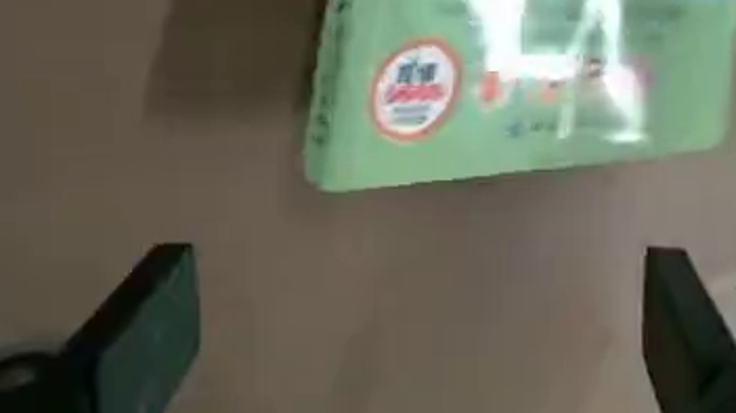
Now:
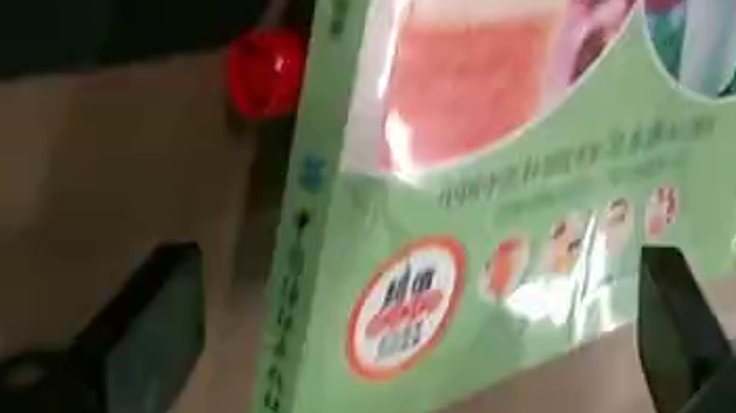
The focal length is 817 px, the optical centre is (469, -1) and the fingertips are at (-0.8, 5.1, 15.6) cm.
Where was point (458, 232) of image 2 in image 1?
[456, 43]
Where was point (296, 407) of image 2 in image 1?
[333, 141]
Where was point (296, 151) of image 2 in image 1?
out of view
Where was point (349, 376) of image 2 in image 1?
[371, 127]
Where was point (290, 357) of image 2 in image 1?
[331, 105]
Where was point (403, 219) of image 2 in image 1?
[411, 18]
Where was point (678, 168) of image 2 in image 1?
[651, 45]
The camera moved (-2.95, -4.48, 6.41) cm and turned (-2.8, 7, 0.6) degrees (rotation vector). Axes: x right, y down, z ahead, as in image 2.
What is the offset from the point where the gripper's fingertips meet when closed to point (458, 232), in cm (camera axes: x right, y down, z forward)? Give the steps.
Match in image 1: (456, 43)
Lens distortion: small
Corrected for the turn = (456, 43) rotated by (2.8, -7, -0.6) degrees = (356, 4)
Shift in y = 4 - 232 = -228 px
Pixels from centre = 4 - (-1) = 5 px
Depth = (focal length · move down - pixels from centre · move ahead) / shift = (817 · (-4.48) - 5 · 6.41) / (-228) = (-3660.16 - 32.05) / (-228) = -3692.21 / (-228) = 16.2 cm
Right of the camera = (x - centre x) · depth / focal length = (458 - 469) · 16.2 / 817 = -0.2 cm
Down from the camera = (y - centre y) · depth / focal length = (232 - (-1)) · 16.2 / 817 = 4.6 cm
From the fingertips = (right, down, depth) - fingertips = (-0.2, 4.6, 16.2) - (-0.8, 5.1, 15.6) = (0.6, -0.5, 0.6) cm
Between the fingers? maybe
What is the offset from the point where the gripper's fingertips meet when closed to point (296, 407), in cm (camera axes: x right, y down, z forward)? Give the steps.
Match in image 1: (333, 141)
Lens distortion: small
Corrected for the turn = (333, 141) rotated by (2.8, -7, -0.6) degrees = (231, 106)
Shift in y = 106 - 407 = -301 px
Pixels from centre = 106 - (-1) = 107 px
Depth = (focal length · move down - pixels from centre · move ahead) / shift = (817 · (-4.48) - 107 · 6.41) / (-301) = (-3660.16 - 685.87) / (-301) = -4346.03 / (-301) = 14.4 cm
Right of the camera = (x - centre x) · depth / focal length = (296 - 469) · 14.4 / 817 = -3.0 cm
Down from the camera = (y - centre y) · depth / focal length = (407 - (-1)) · 14.4 / 817 = 7.2 cm
From the fingertips = (right, down, depth) - fingertips = (-3.0, 7.2, 14.4) - (-0.8, 5.1, 15.6) = (-2.2, 2.1, -1.2) cm
Between the fingers? no
